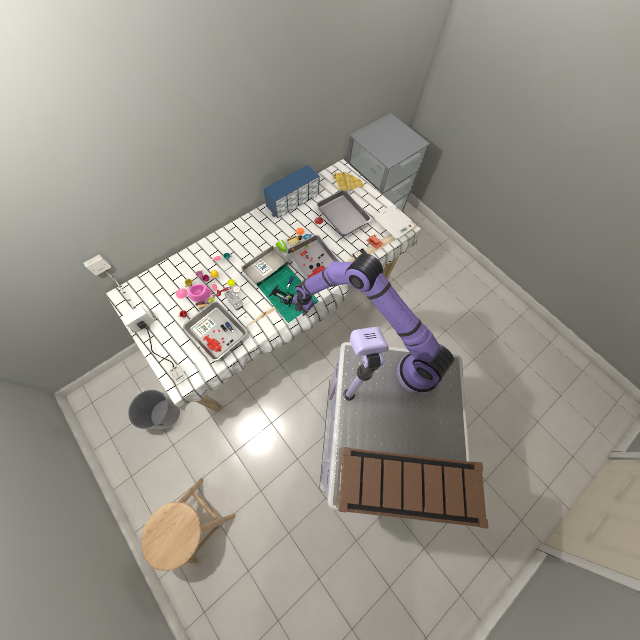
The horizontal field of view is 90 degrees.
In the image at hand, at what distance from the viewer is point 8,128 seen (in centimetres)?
104.0

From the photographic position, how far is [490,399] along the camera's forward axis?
7.767 ft

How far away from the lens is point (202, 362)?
5.350 feet

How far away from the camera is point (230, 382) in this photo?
2.341 m

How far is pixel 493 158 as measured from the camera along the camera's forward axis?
2211 millimetres

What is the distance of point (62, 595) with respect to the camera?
1.301 metres

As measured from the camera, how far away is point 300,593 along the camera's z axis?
6.143ft

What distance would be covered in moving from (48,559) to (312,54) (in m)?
2.582

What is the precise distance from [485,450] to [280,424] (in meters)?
1.456

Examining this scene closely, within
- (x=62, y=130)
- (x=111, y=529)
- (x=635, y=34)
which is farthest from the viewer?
(x=111, y=529)

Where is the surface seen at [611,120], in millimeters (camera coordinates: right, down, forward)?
(1498, -1025, 1624)

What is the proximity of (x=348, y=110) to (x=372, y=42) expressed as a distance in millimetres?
344

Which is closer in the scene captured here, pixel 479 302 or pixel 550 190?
pixel 550 190

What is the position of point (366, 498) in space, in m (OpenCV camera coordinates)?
(0.164, 0.628, 1.112)

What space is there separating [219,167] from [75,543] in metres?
2.002

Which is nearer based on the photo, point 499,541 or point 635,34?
point 635,34

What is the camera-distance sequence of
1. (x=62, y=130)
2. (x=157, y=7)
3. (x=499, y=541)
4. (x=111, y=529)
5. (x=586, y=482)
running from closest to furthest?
(x=157, y=7), (x=62, y=130), (x=111, y=529), (x=499, y=541), (x=586, y=482)

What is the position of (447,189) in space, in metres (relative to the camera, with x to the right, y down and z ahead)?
(1.075, -1.100, 2.664)

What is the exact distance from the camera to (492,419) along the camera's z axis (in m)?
2.311

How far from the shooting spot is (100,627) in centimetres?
135.8

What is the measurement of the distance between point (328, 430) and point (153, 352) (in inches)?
45.05

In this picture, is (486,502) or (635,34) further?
(486,502)

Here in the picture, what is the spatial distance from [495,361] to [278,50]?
8.008ft
